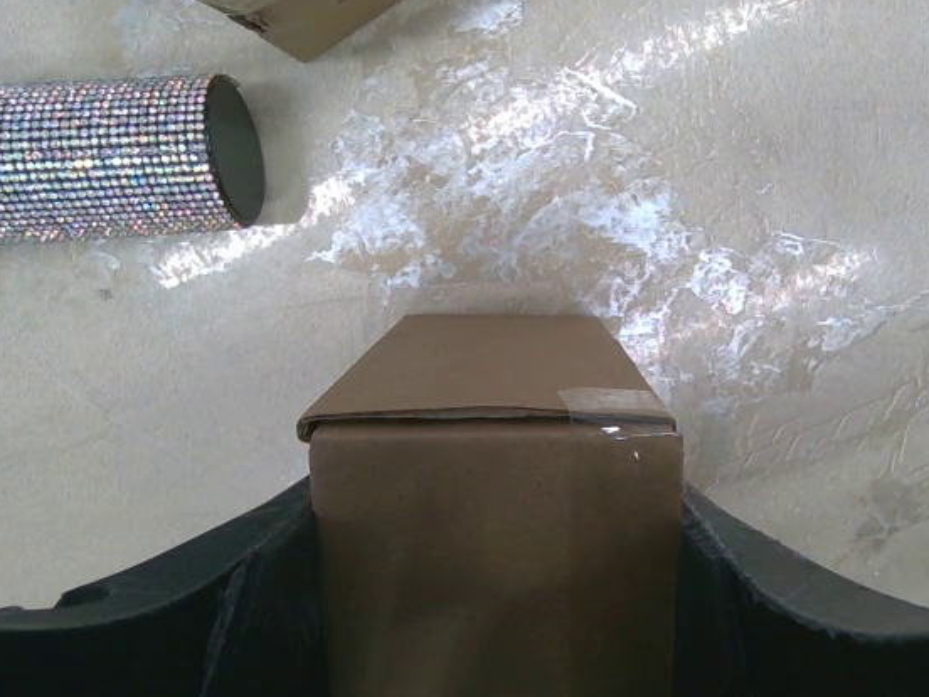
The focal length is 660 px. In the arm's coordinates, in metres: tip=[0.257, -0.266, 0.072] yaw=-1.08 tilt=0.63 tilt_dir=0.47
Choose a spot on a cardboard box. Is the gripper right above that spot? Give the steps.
Cardboard box: at (499, 457)
Going straight down, the gripper lands at: (504, 470)
Offset right in the image: about 0.000 m
Offset up in the image: about 0.019 m
Image right, in the arm's axes = (cos(yaw), sin(yaw)) = (cos(-1.08), sin(-1.08)) = (0.471, -0.882)
Image up, in the arm's axes = (-sin(yaw), cos(yaw)) = (0.882, 0.471)
Move = offset right * image right + offset up * image up = 0.000 * (0.471, -0.882) + 0.019 * (0.882, 0.471) = (0.017, 0.009) m
Goal = tip + move = (0.257, -0.266) + (0.017, 0.009) = (0.274, -0.257) m
Length of the move = sqrt(0.017^2 + 0.009^2) = 0.019 m
Lined up (within 0.02 m)? 0.019 < 0.02, so yes
